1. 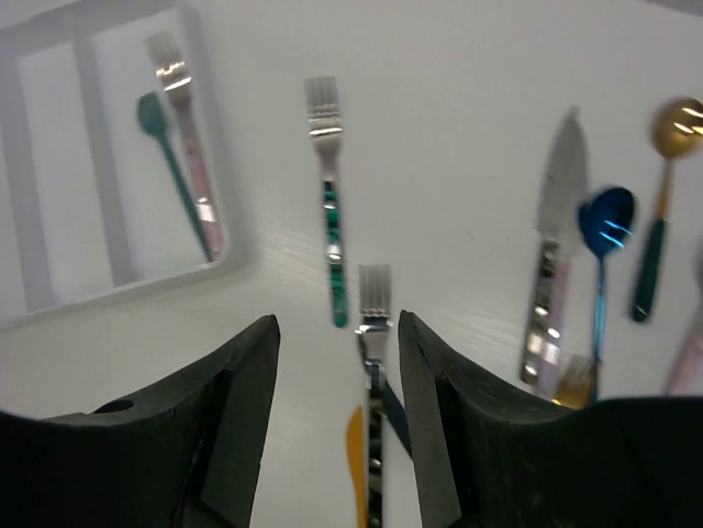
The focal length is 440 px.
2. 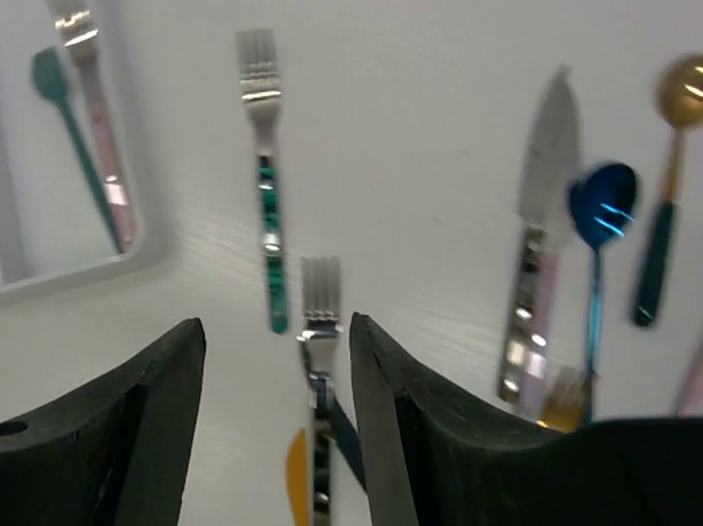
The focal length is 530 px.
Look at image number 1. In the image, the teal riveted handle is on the right.
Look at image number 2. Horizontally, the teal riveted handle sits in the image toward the right.
